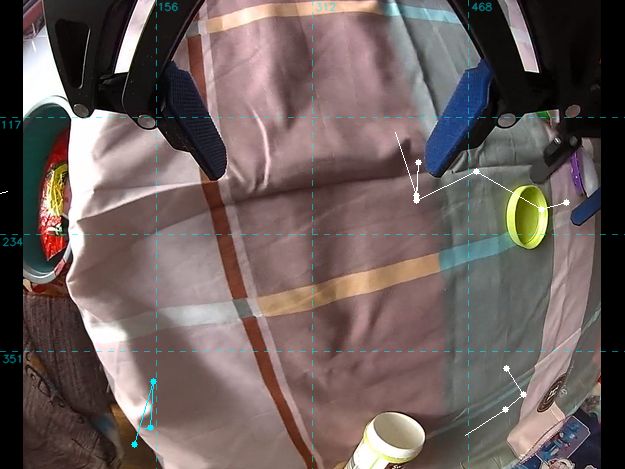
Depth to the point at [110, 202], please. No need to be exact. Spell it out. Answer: Twelve centimetres
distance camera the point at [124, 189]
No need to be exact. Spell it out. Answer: Thirteen centimetres
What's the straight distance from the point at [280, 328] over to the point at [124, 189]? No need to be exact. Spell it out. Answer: Thirteen centimetres
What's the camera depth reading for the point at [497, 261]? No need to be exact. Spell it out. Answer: Eighteen centimetres
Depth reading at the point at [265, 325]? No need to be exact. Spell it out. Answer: Seventeen centimetres
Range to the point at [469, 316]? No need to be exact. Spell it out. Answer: Nineteen centimetres
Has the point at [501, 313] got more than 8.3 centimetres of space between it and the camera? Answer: Yes
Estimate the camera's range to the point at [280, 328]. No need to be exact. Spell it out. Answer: Seventeen centimetres
